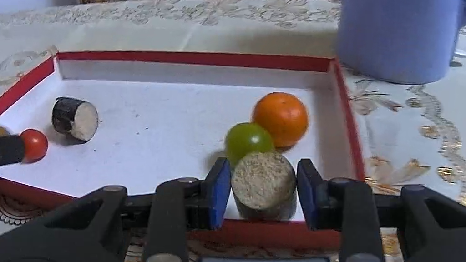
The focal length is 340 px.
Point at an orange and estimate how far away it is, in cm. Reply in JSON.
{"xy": [279, 113], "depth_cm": 24.9}
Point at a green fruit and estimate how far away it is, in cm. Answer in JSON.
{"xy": [246, 138], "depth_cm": 22.8}
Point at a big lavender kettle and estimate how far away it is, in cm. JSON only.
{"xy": [405, 11], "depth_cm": 33.3}
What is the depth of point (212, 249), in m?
0.185
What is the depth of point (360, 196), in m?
0.086
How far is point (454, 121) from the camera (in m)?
0.291
